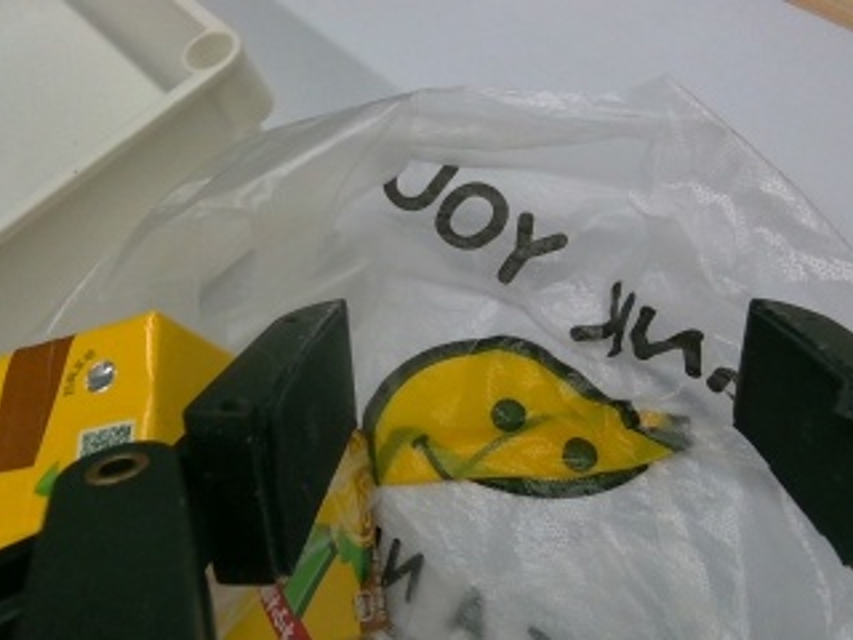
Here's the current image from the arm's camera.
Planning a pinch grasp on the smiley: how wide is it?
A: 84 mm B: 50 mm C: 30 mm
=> B
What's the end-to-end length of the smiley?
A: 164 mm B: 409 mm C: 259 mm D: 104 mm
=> D
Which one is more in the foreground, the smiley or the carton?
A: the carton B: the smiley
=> A
